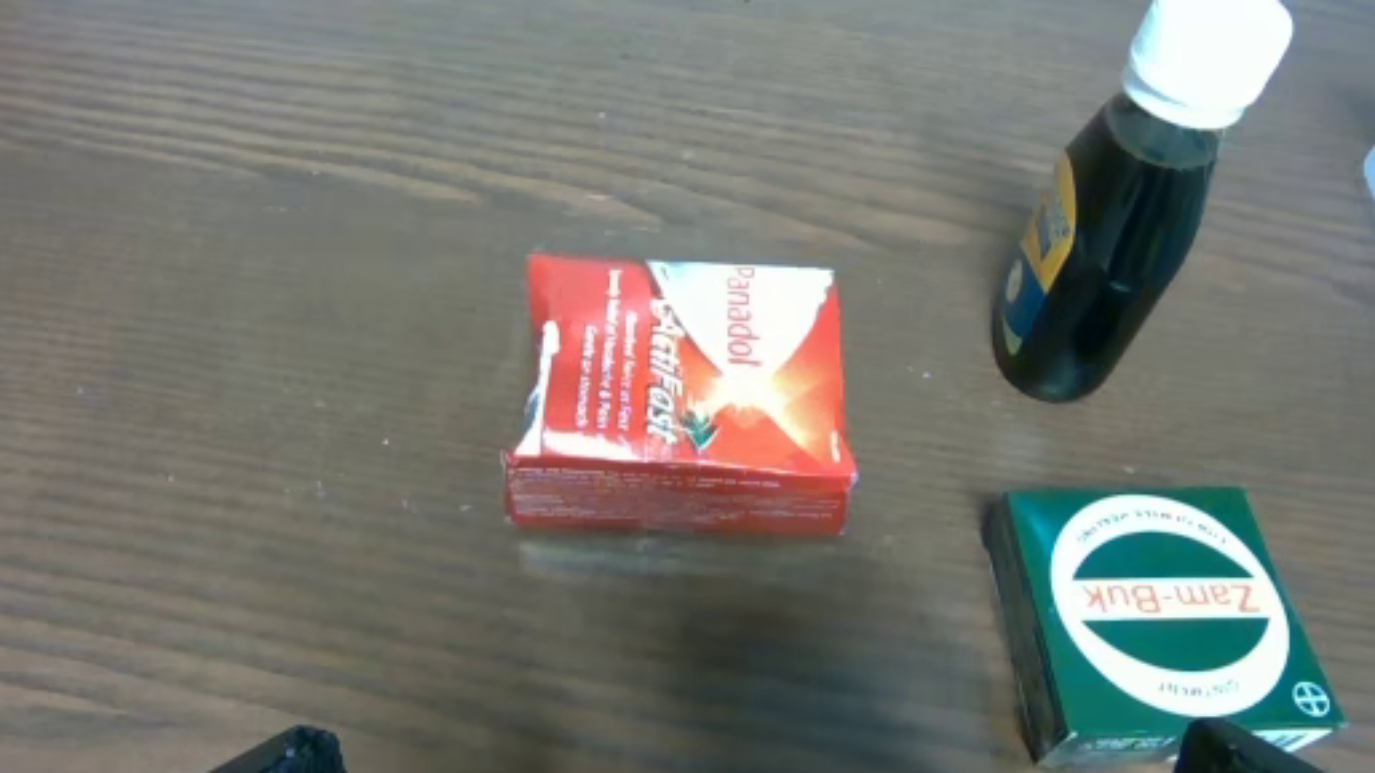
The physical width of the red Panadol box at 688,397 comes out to 75 millimeters.
